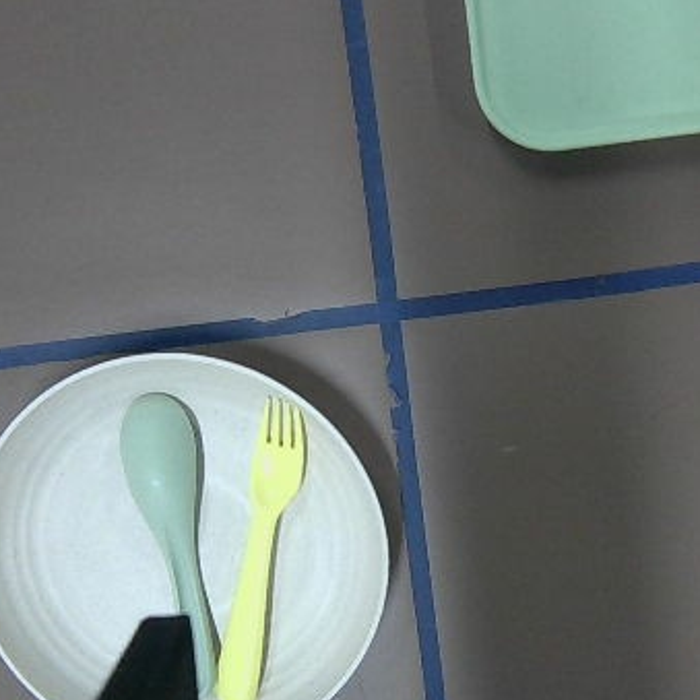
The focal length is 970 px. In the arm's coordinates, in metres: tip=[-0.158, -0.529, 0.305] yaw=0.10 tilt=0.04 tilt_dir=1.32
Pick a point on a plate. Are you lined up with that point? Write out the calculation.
Plate: pixel (44, 570)
Spot straight below the gripper: (444, 374)
Offset right in the picture ≈ -0.196 m
Offset up in the picture ≈ -0.093 m
Picture right, in the arm's axes = (cos(yaw), sin(yaw)) = (cos(0.10), sin(0.10)) = (0.995, 0.100)
Picture up, in the arm's axes = (-sin(yaw), cos(yaw)) = (-0.100, 0.995)
Move = offset right × picture right + offset up × picture up = -0.196 × (0.995, 0.100) + (-0.093) × (-0.100, 0.995) = (-0.186, -0.112) m
Target = tip + move = (-0.158, -0.529) + (-0.186, -0.112) = (-0.344, -0.641) m
Distance to move = √((-0.186)² + (-0.112)²) = 0.217 m
Lined up (within 0.02 m)? 0.217 ≥ 0.02, so no
